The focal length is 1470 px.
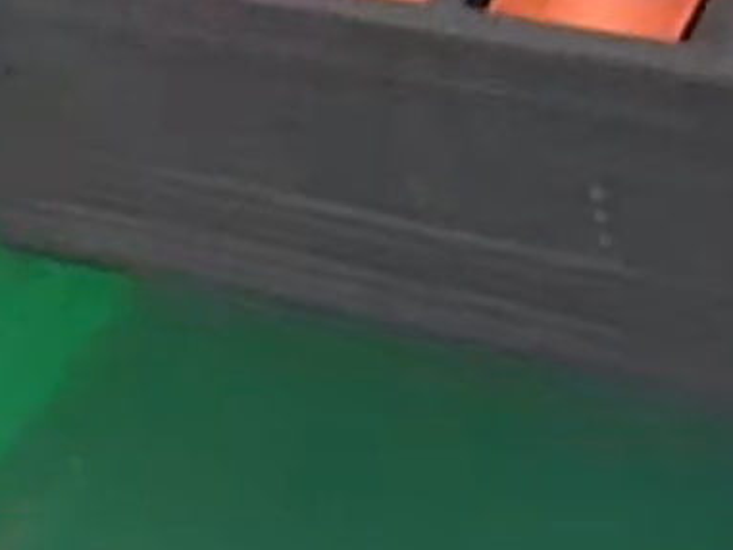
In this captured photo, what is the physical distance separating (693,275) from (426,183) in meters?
0.11

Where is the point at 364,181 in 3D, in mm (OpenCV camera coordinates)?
(-1, -39, 609)

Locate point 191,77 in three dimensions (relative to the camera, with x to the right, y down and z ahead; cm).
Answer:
(-7.5, -8.5, 62.8)

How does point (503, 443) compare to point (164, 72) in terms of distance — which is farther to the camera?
point (164, 72)

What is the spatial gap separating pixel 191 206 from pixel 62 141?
68mm

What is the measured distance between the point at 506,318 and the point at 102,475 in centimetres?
17.4

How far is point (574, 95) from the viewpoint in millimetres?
559

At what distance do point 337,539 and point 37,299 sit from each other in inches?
8.60

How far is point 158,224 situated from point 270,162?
0.07m

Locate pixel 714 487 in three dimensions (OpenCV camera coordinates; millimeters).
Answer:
(130, 79, 554)

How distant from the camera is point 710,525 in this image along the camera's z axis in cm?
54.9

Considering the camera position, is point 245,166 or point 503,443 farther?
point 245,166

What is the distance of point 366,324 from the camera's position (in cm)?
63.8

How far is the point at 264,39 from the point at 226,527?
0.652 ft

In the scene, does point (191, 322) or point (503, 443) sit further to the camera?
point (191, 322)

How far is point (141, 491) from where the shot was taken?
1.917ft

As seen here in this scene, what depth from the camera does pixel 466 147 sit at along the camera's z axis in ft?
1.90

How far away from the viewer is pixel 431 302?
0.62m

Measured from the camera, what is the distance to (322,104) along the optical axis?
60.6 cm

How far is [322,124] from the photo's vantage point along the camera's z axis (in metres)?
0.61

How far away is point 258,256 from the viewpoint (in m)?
0.65
